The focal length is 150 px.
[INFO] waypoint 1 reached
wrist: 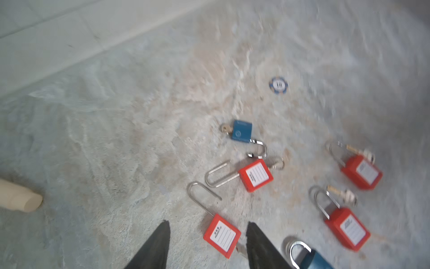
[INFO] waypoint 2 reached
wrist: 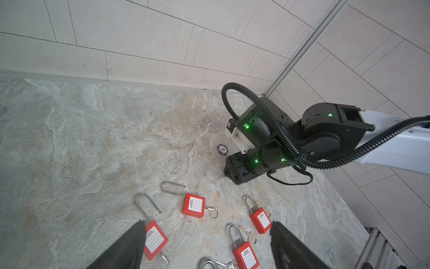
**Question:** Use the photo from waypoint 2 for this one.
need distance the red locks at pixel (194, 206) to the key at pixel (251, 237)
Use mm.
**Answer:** 163 mm.

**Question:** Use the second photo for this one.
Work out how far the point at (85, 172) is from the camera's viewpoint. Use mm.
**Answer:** 299 mm.

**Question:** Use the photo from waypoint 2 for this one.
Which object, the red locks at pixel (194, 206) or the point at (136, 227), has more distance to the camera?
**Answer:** The red locks at pixel (194, 206).

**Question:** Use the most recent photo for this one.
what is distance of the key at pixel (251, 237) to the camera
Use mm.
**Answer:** 362 mm.

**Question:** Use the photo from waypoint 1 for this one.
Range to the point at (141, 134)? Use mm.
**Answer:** 289 mm.

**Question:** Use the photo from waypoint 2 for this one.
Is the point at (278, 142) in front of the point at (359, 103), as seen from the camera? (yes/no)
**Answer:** Yes.

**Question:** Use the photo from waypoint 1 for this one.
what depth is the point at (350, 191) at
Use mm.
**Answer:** 267 mm.

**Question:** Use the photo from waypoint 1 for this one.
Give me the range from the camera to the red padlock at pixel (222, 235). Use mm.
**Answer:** 224 mm.

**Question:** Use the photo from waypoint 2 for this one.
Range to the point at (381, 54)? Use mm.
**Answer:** 539 mm.

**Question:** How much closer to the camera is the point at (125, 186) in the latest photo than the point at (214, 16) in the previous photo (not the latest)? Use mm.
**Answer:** 76 mm.

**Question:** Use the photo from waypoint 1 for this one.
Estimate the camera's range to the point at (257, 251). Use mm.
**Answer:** 77 mm.

